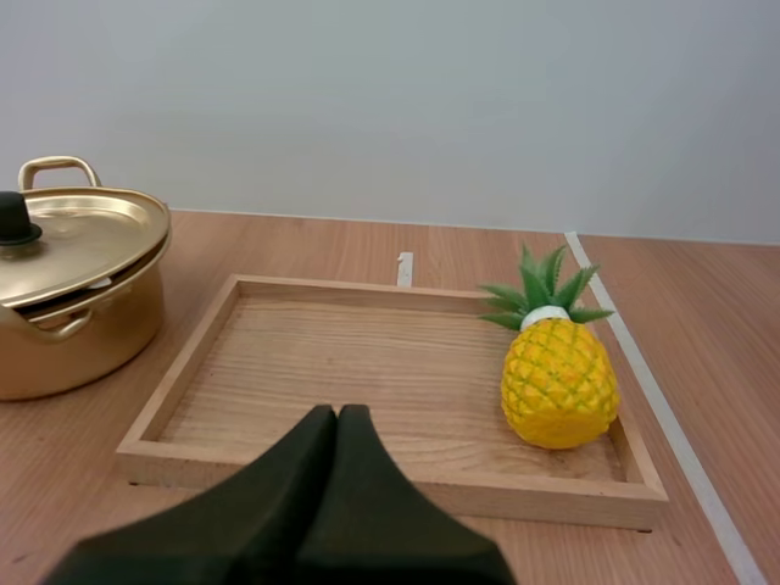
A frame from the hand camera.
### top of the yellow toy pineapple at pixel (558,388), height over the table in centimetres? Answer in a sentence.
Its top is 6.8 centimetres up.

